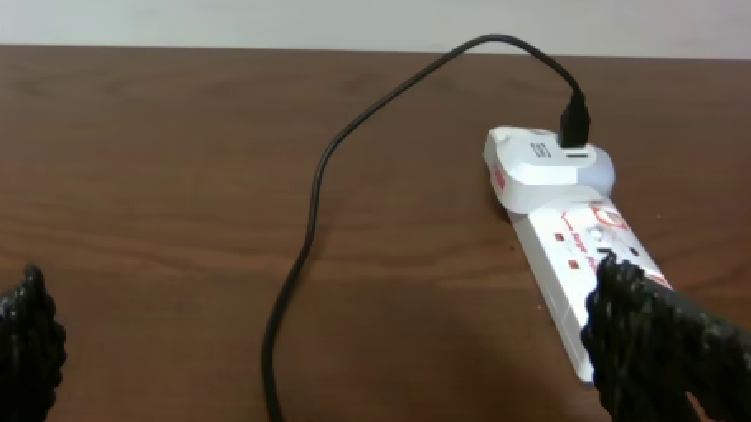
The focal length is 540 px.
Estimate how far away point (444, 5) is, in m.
0.587
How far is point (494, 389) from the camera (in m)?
0.257
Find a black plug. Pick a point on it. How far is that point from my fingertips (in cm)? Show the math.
Where the fingertips would meet: at (312, 329), depth ≈ 9.5 cm
Black plug: at (573, 132), depth ≈ 33.4 cm
Ahead = object depth - fingertip depth = 33.4 - 9.5 = 23.9 cm
Right of the fingertips ≈ 16.3 cm
Down from the fingertips ≈ -3.5 cm
Distance = sqrt(ahead^2 + right^2 + down^2) = sqrt(23.9^2 + 16.3^2 + (-3.5)^2) = 29.1 cm
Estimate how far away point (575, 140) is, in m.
0.336
